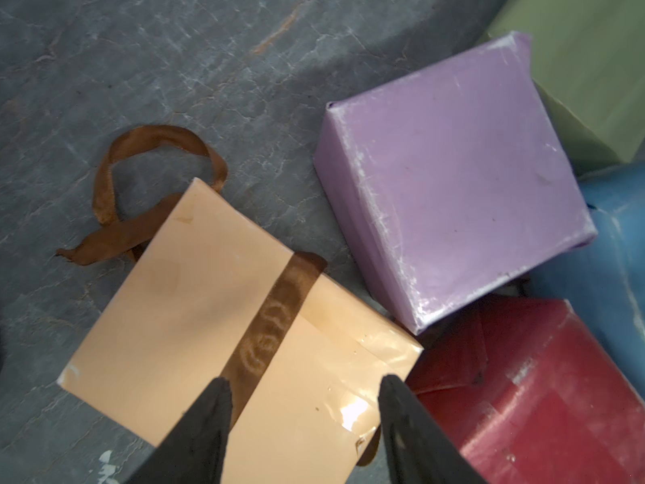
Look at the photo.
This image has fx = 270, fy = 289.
camera depth of pixel [589, 65]: 21 centimetres.
straight-line distance pixel [589, 65] to pixel [124, 267]: 37 centimetres.
deeper of pixel [4, 405] and pixel [233, 353]: Pixel [4, 405].
pixel [538, 57] compared to pixel [461, 416], nearer: Pixel [461, 416].
distance from camera to pixel [264, 297]: 16 centimetres.
